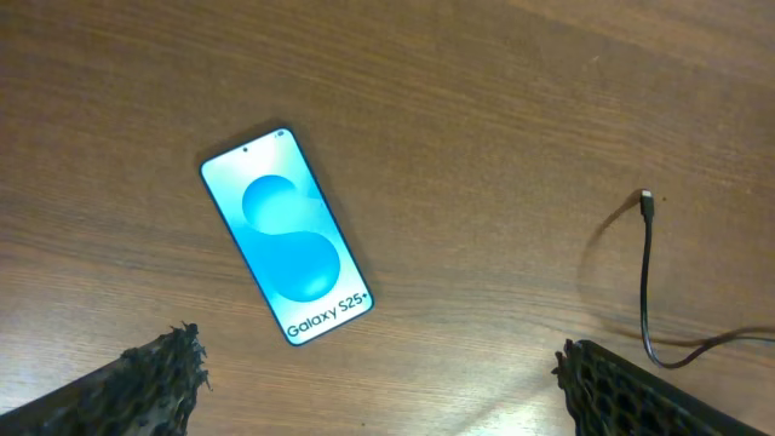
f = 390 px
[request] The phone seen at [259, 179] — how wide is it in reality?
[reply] Somewhere near 0.075 meters.
